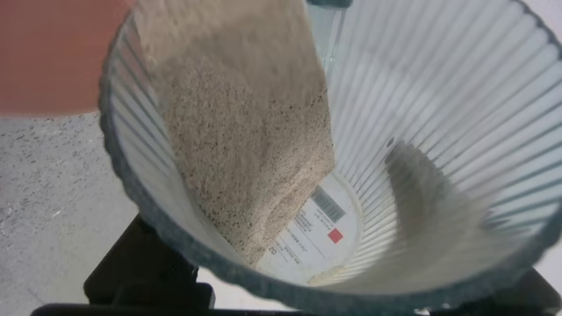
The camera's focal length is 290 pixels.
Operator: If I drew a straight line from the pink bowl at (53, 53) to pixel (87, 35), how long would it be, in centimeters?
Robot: 1.7 centimeters
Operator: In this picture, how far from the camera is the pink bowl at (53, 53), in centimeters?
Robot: 9.8 centimeters
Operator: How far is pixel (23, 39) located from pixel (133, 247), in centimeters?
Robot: 7.9 centimeters
